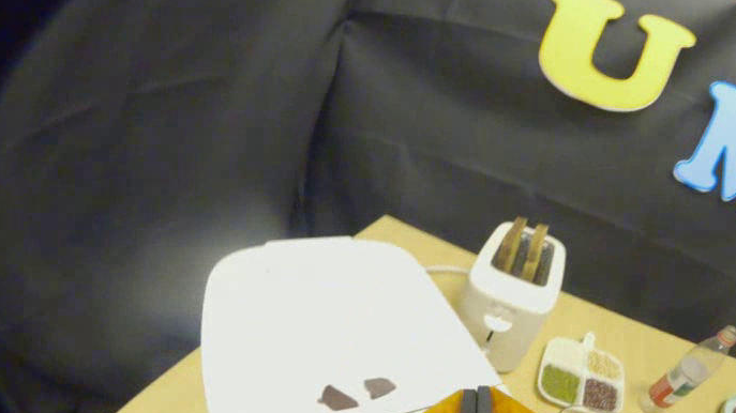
What's the camera's distance to pixel <692, 371>?
[a] 49.6 centimeters [b] 179.8 centimeters [c] 94.4 centimeters [d] 26.0 centimeters
Answer: d
Next, the distance between pixel <425, 249> and pixel <541, 312>.
[a] 43.0 centimeters [b] 9.8 centimeters [c] 90.2 centimeters [d] 20.5 centimeters
Answer: a
Guess how far pixel <600, 122> is from the lens.
[a] 36.3 centimeters [b] 22.9 centimeters [c] 91.5 centimeters [d] 57.7 centimeters
Answer: d
Work out how far pixel <635, 56> is from the camera's viewpoint.
[a] 48.6 centimeters [b] 18.5 centimeters [c] 30.0 centimeters [d] 78.8 centimeters
Answer: a
Along the viewing direction, how far away is pixel <590, 325>?
[a] 15.1 centimeters [b] 28.7 centimeters [c] 54.4 centimeters [d] 103.4 centimeters
Answer: c
How far apart, point to point, are pixel <635, 56> and pixel <501, 67>?
[a] 29.9 centimeters [b] 56.1 centimeters
Answer: a
